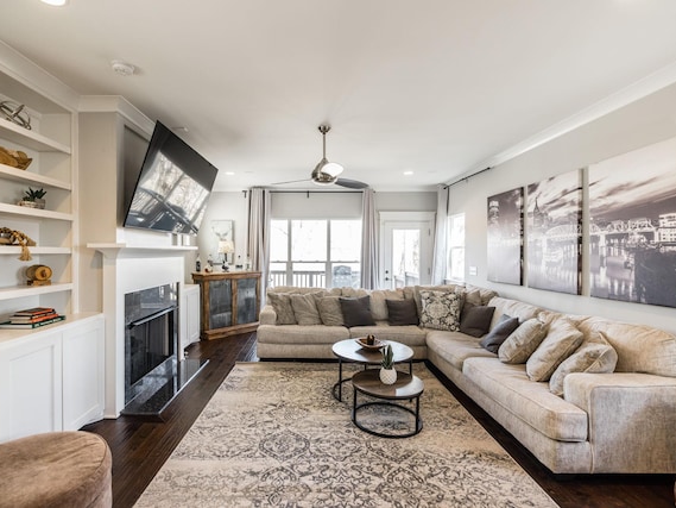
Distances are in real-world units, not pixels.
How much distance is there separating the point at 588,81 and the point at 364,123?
1830 mm

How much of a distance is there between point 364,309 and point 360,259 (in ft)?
6.95

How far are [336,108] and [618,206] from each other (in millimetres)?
2469

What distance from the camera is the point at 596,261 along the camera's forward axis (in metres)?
2.89

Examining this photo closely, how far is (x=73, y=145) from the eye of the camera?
2847mm

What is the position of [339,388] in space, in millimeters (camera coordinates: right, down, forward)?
(13, 1301, 3280)

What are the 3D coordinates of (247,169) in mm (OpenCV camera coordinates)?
(-1389, -1302, 5229)

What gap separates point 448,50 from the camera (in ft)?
7.00

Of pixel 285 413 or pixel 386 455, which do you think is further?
pixel 285 413

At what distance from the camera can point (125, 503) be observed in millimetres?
1881

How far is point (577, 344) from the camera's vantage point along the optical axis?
252 centimetres

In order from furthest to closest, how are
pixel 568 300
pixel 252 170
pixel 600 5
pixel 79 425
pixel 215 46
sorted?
pixel 252 170
pixel 568 300
pixel 79 425
pixel 215 46
pixel 600 5

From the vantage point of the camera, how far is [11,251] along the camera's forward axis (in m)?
2.29

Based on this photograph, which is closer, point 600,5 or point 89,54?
point 600,5

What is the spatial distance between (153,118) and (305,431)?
126 inches

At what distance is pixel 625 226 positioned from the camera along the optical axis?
263cm

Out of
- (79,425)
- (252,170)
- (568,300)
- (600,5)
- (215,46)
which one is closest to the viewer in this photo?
(600,5)

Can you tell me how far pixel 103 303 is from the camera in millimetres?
2875

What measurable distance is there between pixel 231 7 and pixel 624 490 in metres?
3.53

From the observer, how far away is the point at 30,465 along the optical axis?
5.15ft

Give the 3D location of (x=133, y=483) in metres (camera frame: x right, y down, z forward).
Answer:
(-1.23, 1.38, 2.05)

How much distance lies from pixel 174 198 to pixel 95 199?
0.69m

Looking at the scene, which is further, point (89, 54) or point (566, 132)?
point (566, 132)
